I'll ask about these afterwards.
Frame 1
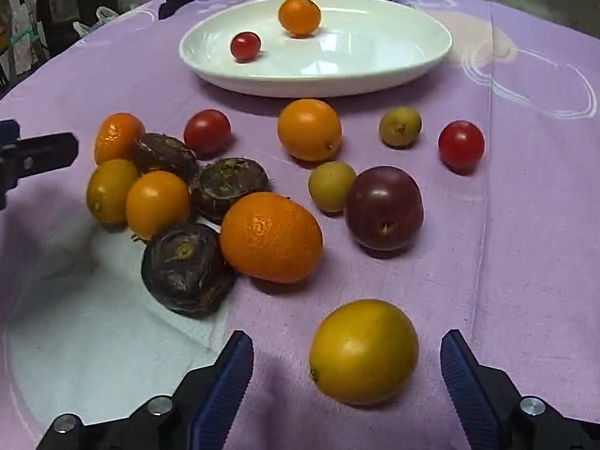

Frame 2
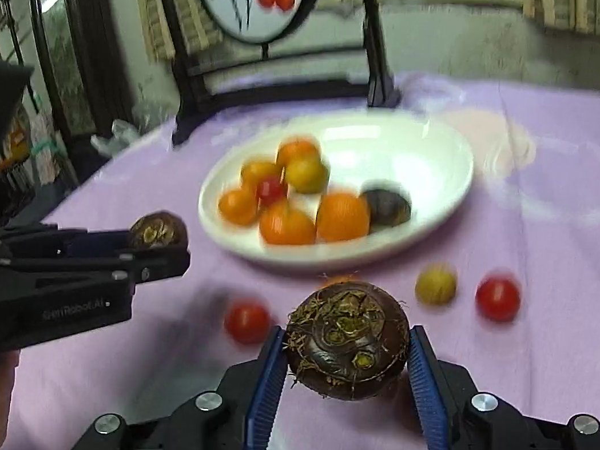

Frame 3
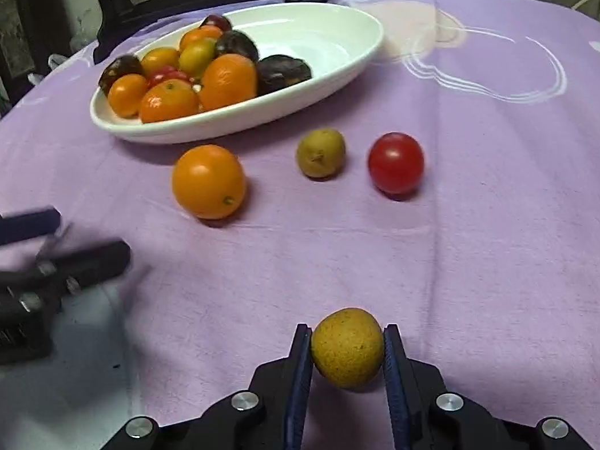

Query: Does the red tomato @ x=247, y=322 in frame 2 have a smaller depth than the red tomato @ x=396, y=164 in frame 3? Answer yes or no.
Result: no
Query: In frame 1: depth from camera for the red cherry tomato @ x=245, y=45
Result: 272 mm
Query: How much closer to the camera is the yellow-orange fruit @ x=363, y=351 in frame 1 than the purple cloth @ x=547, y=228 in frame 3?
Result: 43 mm
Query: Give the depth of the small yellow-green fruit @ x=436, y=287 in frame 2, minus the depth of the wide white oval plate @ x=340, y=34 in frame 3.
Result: -68 mm
